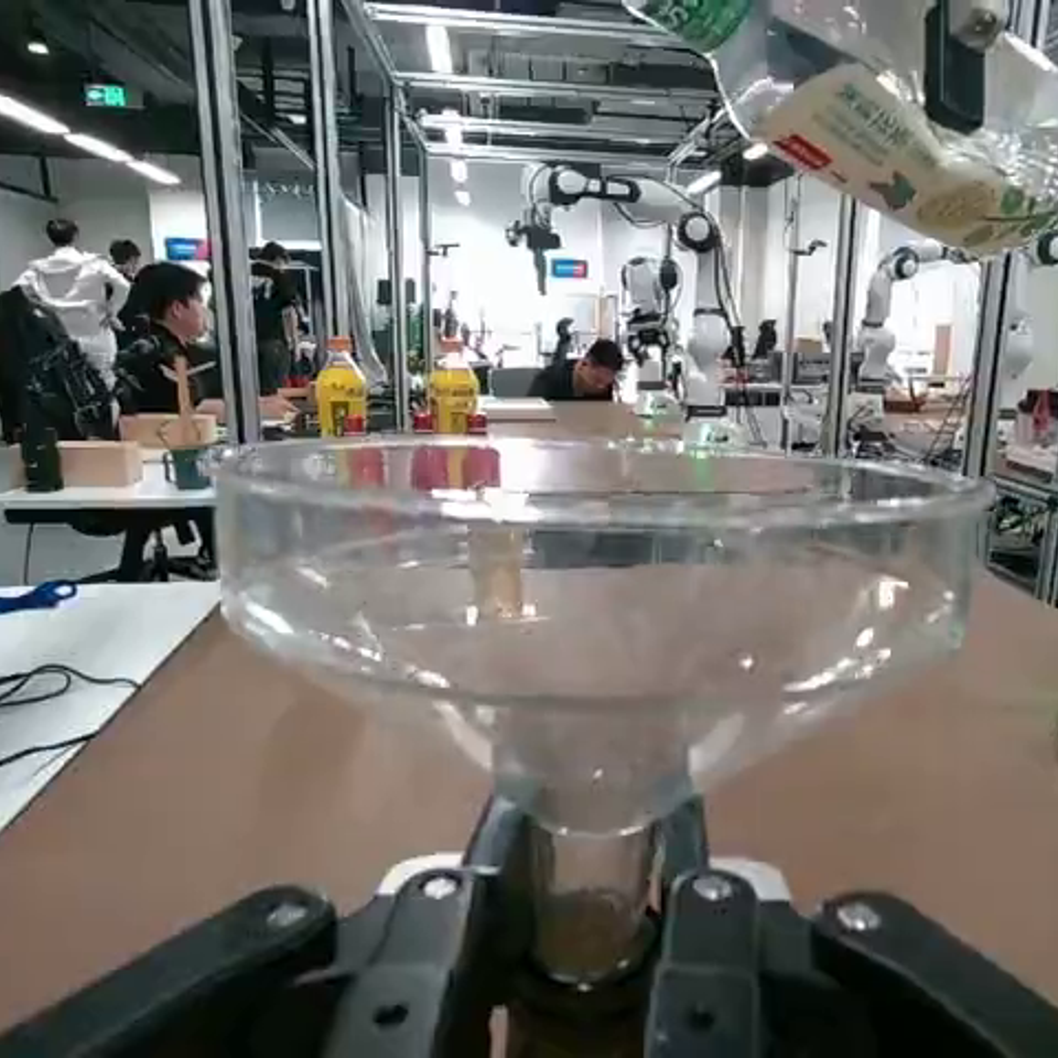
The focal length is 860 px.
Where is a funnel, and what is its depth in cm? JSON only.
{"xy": [616, 618], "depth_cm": 9.8}
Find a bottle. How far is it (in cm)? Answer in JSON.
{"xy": [816, 76], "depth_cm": 36.4}
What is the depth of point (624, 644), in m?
0.099
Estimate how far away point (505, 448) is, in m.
0.220
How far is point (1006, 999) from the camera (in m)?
0.087
